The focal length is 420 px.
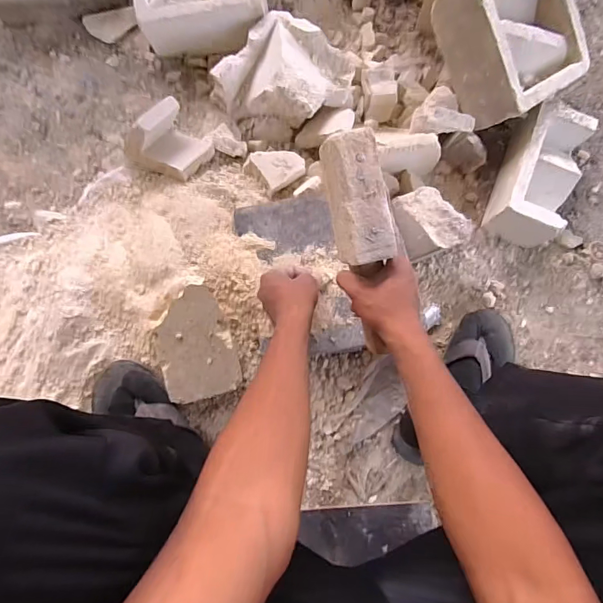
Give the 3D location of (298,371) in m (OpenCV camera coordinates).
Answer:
(-0.002, 0.072, 0.427)

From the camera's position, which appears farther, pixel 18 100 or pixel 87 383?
pixel 18 100

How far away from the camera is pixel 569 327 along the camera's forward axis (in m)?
0.685

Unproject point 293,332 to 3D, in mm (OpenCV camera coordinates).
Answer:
(-8, 35, 463)

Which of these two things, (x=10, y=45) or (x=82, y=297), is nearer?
(x=82, y=297)

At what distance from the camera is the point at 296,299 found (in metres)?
0.507

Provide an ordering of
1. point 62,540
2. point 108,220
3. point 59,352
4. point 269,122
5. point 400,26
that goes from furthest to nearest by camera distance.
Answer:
point 400,26 > point 269,122 > point 108,220 > point 59,352 > point 62,540

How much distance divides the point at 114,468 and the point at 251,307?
14.48 inches

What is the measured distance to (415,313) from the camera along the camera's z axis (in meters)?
0.441

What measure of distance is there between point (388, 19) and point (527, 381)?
2.375 feet

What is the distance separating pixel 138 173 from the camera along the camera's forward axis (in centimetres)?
70.1

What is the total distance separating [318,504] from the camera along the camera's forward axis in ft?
2.107

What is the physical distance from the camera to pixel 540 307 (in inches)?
27.22

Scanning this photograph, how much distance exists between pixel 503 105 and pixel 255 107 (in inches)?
15.54

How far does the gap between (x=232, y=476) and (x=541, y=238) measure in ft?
2.176

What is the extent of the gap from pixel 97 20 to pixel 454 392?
0.842 meters

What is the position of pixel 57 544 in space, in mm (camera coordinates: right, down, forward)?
(-125, 125, 220)

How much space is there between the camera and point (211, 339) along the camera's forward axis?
1.891ft

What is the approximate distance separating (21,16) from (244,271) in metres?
0.617

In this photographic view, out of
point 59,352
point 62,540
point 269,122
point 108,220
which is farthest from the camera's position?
point 269,122

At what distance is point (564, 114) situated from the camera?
0.653 meters

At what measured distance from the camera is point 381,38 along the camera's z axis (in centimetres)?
79.7

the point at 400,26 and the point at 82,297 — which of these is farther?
the point at 400,26
